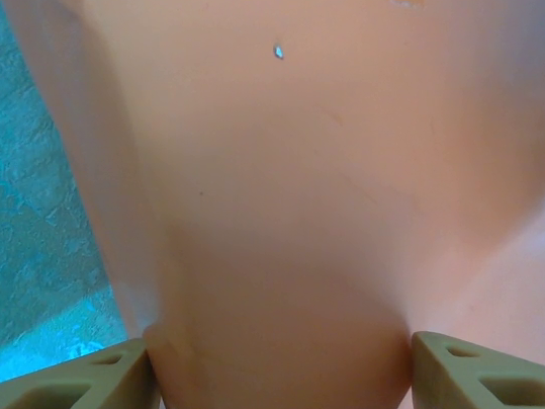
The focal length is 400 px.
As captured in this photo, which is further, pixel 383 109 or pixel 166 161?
pixel 383 109

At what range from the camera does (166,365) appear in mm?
88

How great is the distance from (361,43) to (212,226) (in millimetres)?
66

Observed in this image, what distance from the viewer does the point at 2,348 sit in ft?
0.336

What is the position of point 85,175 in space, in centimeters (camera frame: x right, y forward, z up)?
(-5.2, 10.9, 0.8)

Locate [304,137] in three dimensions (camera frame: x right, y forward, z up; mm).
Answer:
(8, 97, 16)

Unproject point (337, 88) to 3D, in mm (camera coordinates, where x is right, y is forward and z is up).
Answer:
(17, 103, 30)

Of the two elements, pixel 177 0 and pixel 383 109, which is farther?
pixel 383 109

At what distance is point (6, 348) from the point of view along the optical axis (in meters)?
0.103

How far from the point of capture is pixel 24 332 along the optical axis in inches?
4.13

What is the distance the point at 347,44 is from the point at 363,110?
19mm

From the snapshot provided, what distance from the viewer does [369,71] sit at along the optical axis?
4.31 inches

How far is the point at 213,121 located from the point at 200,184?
0.015 metres

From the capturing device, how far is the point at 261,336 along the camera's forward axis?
0.089 m

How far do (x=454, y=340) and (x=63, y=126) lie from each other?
11.1cm

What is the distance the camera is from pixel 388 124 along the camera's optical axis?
11.1cm

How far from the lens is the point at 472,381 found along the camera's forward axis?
6.8cm

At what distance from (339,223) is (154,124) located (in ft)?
0.163

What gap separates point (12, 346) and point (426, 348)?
10.3cm

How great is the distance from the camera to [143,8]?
0.285 ft
